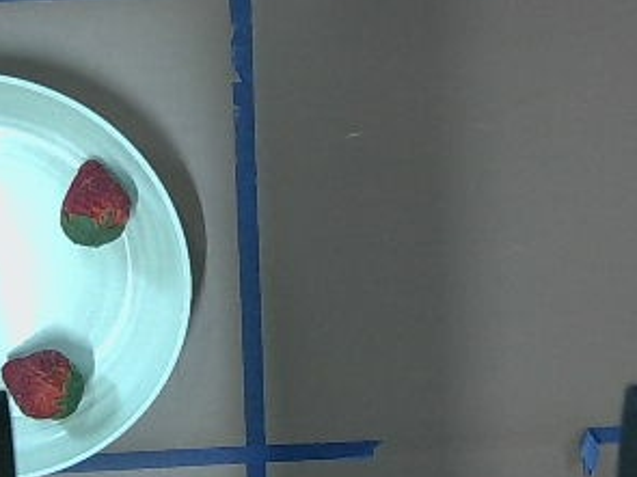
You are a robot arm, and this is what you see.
<question>Give the depth of pixel <495, 242> relative to the camera. Round it.</question>
<answer>0.49 m.</answer>
<question>Need the farther of pixel <536, 447> and pixel <631, 404> from the camera.</question>
<answer>Pixel <536, 447>.</answer>
<question>What's the distance to pixel <553, 350> from the camera position? Round it.</question>
<answer>0.52 m.</answer>
<question>how far apart pixel <631, 404> and pixel <536, 447>
Round it.</question>
<answer>0.40 m.</answer>
<question>Pixel <96, 346> to pixel <191, 445>, how far? Round it.</question>
<answer>0.07 m.</answer>
<question>What depth would a depth sensor at the camera report for pixel <96, 346>? Round it.</question>
<answer>0.48 m.</answer>
